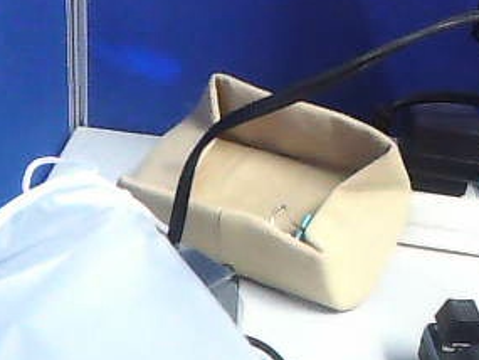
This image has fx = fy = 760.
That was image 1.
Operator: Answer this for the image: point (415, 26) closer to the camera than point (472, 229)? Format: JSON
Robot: {"value": false}
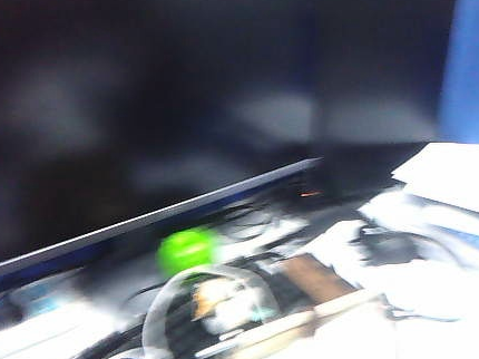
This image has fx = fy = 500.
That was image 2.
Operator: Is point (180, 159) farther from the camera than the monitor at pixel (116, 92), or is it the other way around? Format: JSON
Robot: {"value": "point (180, 159)"}
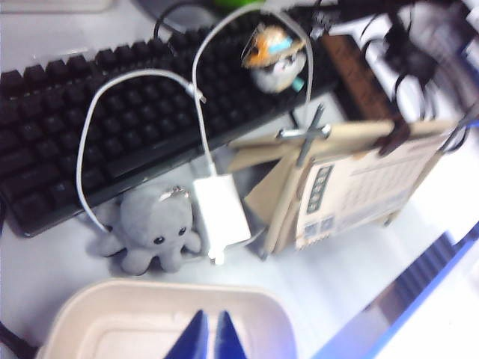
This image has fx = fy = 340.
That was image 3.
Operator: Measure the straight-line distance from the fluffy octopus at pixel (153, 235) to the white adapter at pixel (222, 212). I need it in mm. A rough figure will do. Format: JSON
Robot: {"value_mm": 75}
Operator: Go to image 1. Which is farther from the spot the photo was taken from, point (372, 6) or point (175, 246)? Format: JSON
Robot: {"value": "point (372, 6)"}
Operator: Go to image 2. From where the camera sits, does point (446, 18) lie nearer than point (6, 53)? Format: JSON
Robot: {"value": false}
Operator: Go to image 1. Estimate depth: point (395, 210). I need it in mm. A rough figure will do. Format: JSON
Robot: {"value_mm": 409}
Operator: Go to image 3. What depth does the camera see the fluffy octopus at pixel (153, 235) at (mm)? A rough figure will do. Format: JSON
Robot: {"value_mm": 267}
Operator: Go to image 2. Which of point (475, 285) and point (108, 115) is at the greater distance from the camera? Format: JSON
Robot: {"value": "point (475, 285)"}
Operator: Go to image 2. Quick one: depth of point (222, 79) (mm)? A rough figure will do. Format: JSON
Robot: {"value_mm": 732}
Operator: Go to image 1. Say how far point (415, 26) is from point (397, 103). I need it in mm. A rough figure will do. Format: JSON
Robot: {"value_mm": 97}
